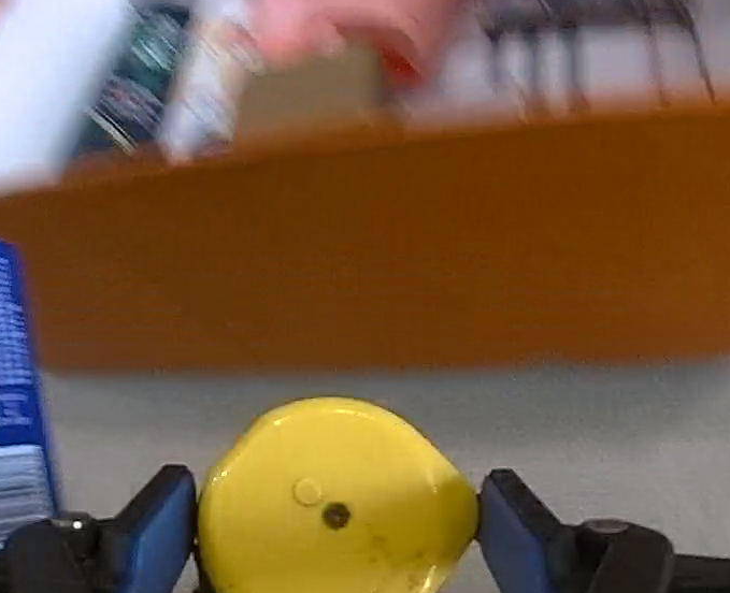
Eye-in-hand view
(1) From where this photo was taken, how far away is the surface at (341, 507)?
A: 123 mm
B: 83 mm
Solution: A: 123 mm
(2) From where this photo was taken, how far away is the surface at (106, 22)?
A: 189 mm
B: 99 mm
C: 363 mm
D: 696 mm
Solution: C: 363 mm
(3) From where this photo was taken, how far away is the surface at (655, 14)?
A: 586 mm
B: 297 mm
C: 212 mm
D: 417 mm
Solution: B: 297 mm
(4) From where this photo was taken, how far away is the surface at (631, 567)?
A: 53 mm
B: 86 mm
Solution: B: 86 mm
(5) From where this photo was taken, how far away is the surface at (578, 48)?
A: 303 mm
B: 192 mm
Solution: A: 303 mm
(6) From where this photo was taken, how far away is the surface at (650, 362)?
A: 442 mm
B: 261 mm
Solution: B: 261 mm
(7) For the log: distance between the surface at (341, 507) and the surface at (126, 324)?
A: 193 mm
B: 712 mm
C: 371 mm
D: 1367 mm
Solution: A: 193 mm
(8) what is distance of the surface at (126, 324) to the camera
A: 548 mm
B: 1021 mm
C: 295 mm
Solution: C: 295 mm
